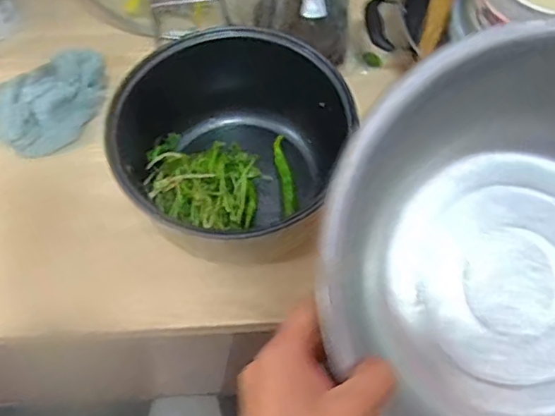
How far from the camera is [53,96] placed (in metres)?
0.635

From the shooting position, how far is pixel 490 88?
352mm

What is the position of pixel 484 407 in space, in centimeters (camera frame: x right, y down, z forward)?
(13.9, 13.4, 37.7)

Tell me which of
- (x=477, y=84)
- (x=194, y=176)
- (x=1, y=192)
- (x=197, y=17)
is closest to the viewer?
(x=477, y=84)

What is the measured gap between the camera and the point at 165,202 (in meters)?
0.600

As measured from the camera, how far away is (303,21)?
2.090ft

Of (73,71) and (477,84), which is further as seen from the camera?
(73,71)

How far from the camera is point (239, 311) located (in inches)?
22.16

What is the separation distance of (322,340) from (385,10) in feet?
1.559

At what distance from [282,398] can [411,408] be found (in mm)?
136

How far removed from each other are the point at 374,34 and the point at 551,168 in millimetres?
301

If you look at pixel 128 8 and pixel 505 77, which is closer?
pixel 505 77

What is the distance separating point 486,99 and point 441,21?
35.1 centimetres

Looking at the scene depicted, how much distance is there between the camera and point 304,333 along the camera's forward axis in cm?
28.2

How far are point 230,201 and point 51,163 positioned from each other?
0.758ft

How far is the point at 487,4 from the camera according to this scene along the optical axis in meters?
0.596

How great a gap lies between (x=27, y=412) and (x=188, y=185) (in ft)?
2.754

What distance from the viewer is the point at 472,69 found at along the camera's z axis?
333 millimetres

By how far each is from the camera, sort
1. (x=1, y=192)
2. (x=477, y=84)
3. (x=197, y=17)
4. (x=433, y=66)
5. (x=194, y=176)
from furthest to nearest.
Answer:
(x=197, y=17)
(x=1, y=192)
(x=194, y=176)
(x=477, y=84)
(x=433, y=66)

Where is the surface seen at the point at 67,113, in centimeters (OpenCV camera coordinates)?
(-24.1, -10.8, 64.6)

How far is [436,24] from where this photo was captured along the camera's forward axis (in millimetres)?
668

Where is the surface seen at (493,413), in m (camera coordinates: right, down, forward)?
(0.144, 0.137, 0.376)

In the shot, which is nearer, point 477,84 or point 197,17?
point 477,84
